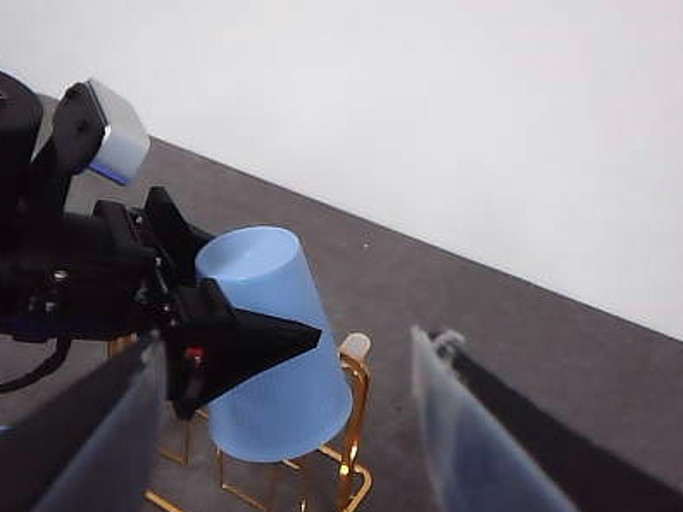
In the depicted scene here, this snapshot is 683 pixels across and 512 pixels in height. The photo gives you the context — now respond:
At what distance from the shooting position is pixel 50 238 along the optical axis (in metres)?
0.349

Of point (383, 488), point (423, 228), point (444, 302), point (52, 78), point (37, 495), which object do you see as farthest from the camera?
point (52, 78)

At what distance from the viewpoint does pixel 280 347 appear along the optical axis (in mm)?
367

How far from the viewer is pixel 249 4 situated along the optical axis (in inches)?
36.26

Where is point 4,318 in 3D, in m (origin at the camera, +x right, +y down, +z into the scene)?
(-0.153, 0.028, 0.349)

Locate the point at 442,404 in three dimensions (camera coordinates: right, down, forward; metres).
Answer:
(0.015, 0.022, 0.117)

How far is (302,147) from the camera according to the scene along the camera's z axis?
3.260 feet

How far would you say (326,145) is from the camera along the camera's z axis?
3.202 ft

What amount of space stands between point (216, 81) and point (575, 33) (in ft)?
1.491

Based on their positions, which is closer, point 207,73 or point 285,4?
point 285,4

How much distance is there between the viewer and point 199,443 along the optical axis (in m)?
0.676

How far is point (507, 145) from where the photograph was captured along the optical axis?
870 mm

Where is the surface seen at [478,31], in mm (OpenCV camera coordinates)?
(146, -238, 820)

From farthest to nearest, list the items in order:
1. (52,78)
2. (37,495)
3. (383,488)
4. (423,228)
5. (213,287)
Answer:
(52,78) → (423,228) → (383,488) → (213,287) → (37,495)

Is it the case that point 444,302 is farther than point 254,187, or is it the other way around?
point 254,187

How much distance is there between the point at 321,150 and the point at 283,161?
62 millimetres

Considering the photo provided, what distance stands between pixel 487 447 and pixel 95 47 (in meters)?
1.066

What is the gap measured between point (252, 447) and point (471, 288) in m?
0.547

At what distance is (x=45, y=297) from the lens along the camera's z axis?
13.54 inches

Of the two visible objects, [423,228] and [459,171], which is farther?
[423,228]

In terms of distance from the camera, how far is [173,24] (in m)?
0.982

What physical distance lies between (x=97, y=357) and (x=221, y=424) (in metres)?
0.365

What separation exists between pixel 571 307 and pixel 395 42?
364mm
